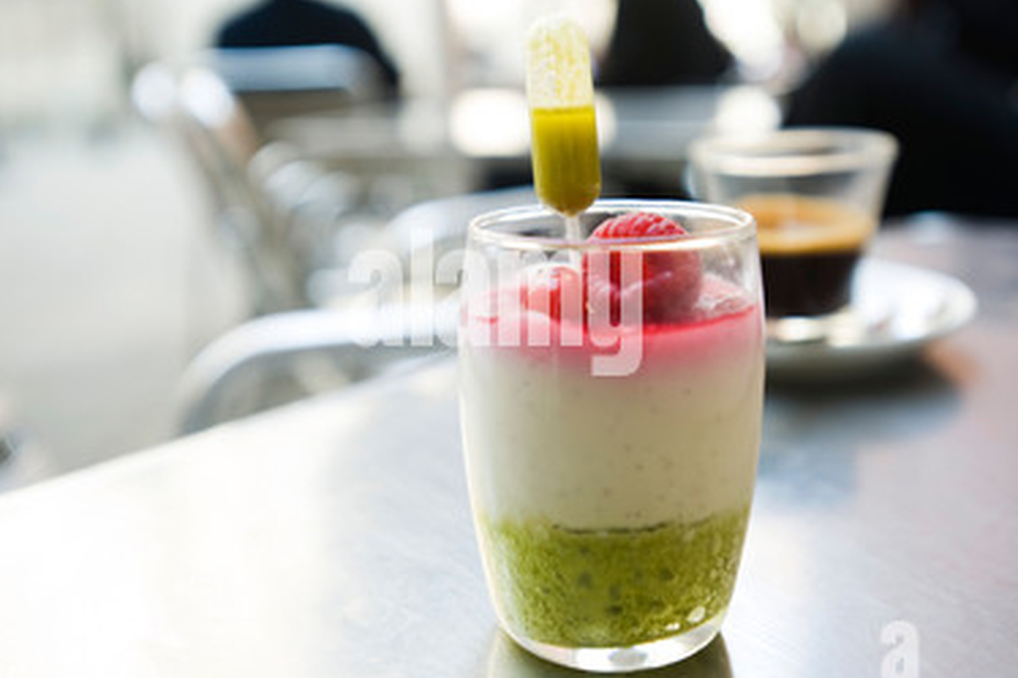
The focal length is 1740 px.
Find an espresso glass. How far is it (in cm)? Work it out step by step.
Pixel: (804, 208)
Endpoints: (771, 132), (847, 306)
Size in the image = sqrt((847 - 771)**2 + (306 - 132)**2) = 190 px
Actual size ~ 5.7 cm
Depth = focal length * actual size / size in the image = 1740 * 5.7 / 190 = 52.2 cm
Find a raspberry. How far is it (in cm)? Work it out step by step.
Pixel: (643, 270)
Endpoints: (592, 238), (698, 295)
Size in the image = sqrt((698 - 592)**2 + (295 - 238)**2) = 120 px
Actual size ~ 2.4 cm
Depth = focal length * actual size / size in the image = 1740 * 2.4 / 120 = 34.8 cm
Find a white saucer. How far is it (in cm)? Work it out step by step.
Pixel: (872, 322)
Endpoints: (768, 363), (970, 289)
Size in the image = sqrt((970 - 768)**2 + (363 - 289)**2) = 215 px
Actual size ~ 6.3 cm
Depth = focal length * actual size / size in the image = 1740 * 6.3 / 215 = 51.0 cm
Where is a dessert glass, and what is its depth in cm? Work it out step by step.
Pixel: (613, 426)
Endpoints: (608, 665), (613, 202)
Size in the image = sqrt((613 - 608)**2 + (665 - 202)**2) = 463 px
Actual size ~ 9.2 cm
Depth = focal length * actual size / size in the image = 1740 * 9.2 / 463 = 34.6 cm
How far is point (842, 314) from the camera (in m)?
0.524
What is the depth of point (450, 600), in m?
0.373
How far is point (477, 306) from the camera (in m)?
0.356
